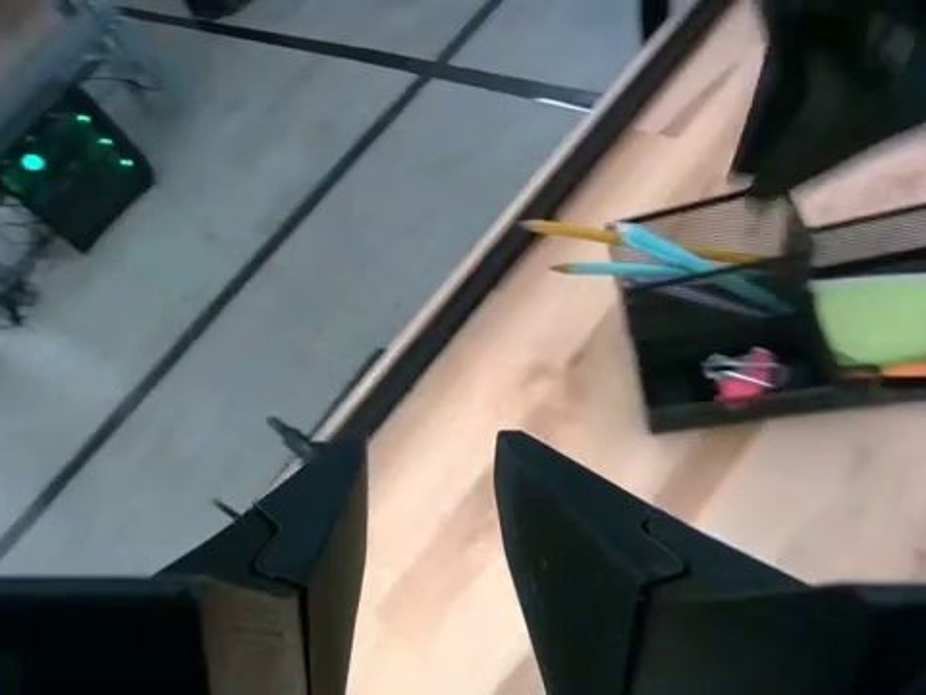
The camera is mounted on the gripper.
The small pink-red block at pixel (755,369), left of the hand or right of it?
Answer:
right
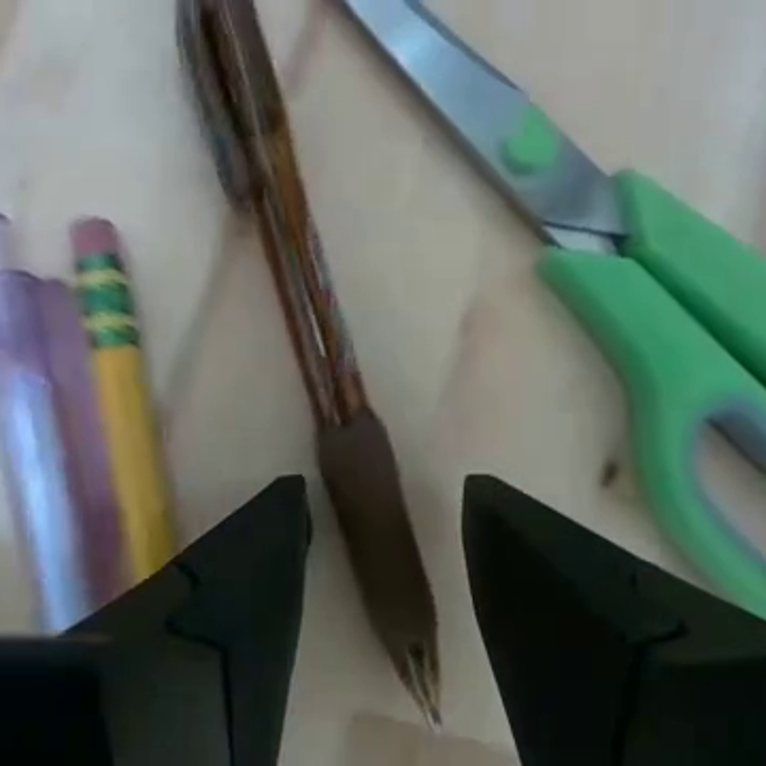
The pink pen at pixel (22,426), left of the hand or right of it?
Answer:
left
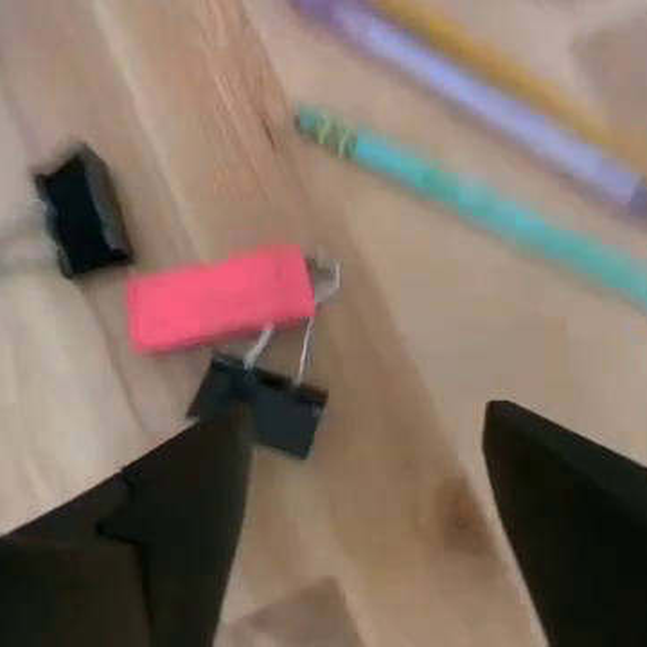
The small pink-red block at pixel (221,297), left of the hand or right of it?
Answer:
left
